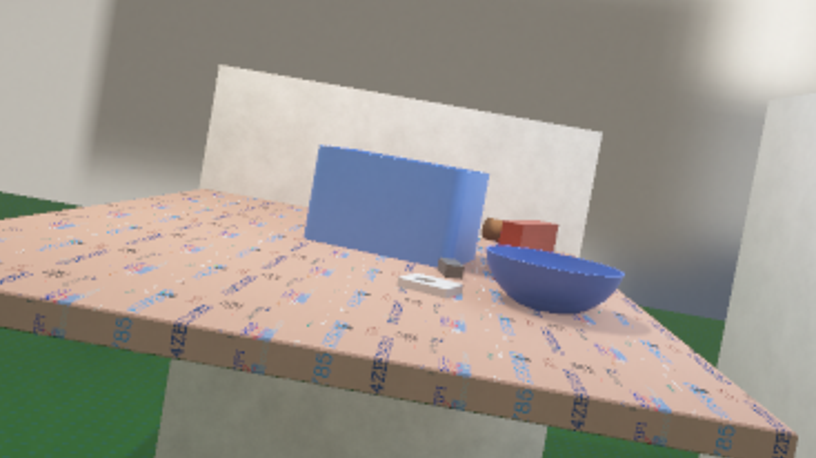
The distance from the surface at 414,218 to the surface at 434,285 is 23.9 cm.
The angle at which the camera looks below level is 6°.
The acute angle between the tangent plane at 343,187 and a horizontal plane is 90°.
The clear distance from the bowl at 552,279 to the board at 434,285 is 3.8 cm.
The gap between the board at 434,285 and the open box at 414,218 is 15.0 cm.
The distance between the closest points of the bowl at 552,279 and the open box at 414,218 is 11.9 cm.
